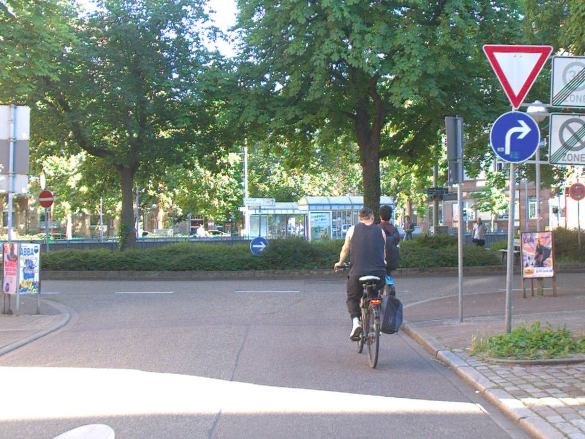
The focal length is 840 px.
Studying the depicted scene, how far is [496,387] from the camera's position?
7817 millimetres

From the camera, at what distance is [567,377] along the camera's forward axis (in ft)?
26.2

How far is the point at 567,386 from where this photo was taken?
7.56 m

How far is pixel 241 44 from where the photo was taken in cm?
2737

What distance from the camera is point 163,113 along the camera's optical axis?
28923 millimetres

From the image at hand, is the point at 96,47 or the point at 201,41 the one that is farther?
the point at 201,41

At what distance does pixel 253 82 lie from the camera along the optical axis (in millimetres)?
25453

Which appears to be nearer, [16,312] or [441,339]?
[441,339]

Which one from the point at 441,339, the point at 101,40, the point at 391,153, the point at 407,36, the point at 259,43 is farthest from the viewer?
the point at 101,40

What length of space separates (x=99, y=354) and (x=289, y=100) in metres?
18.4

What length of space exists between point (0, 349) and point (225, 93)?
52.4 ft

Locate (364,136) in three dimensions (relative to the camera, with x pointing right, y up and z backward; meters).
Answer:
(2.49, 2.74, -28.99)

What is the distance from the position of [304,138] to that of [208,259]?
19.3 feet

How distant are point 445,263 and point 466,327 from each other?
48.4ft

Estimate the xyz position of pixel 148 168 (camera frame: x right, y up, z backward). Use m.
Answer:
(-5.32, 1.78, -31.04)

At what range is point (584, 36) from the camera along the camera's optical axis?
18668mm

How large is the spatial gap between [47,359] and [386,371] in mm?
4188

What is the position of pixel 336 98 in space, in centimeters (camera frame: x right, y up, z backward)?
(150, 388, -2837)

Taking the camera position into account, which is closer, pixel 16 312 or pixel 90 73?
pixel 16 312

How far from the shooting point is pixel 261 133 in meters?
31.2

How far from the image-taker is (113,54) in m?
26.8

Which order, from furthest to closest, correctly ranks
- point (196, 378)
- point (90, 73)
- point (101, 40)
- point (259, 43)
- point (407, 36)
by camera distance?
point (101, 40)
point (90, 73)
point (259, 43)
point (407, 36)
point (196, 378)

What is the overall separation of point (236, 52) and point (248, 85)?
5.84ft
